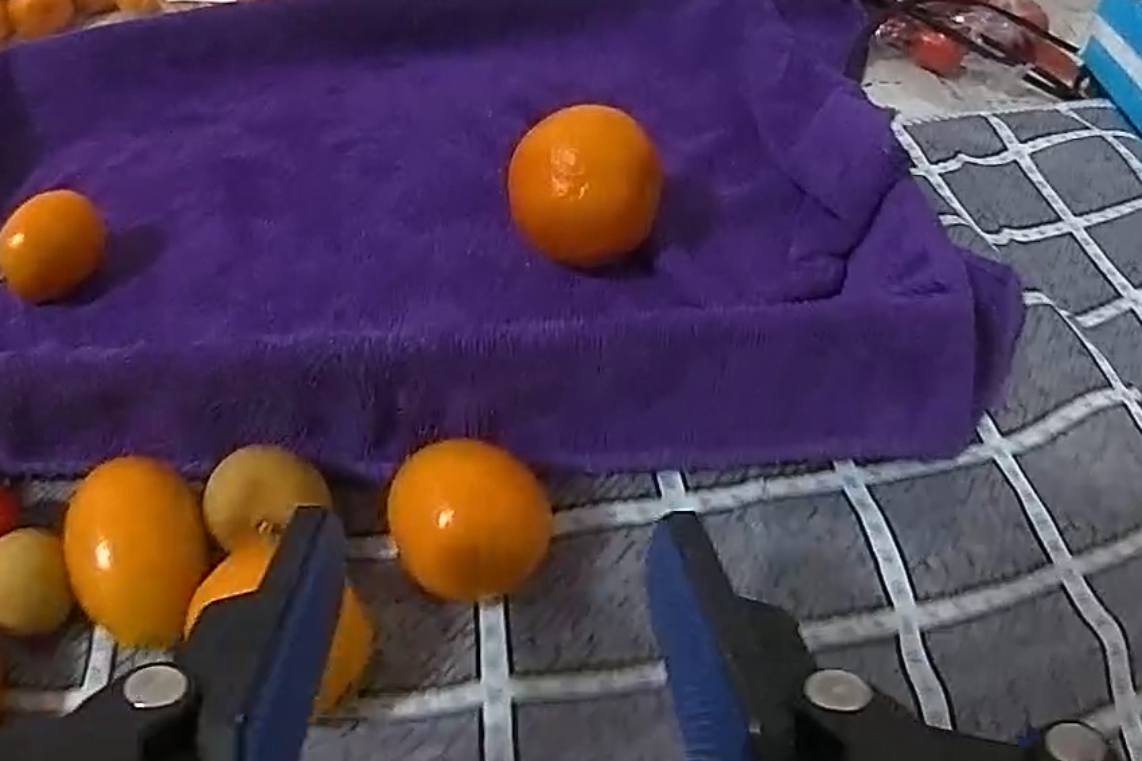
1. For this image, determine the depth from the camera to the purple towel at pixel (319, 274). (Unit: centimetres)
23 cm
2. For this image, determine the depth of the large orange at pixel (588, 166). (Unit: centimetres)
20 cm
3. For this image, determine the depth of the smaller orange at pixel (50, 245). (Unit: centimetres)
22 cm
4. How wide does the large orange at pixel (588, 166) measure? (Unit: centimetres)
4 cm
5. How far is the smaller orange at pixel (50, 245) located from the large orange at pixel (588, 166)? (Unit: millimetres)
155 mm
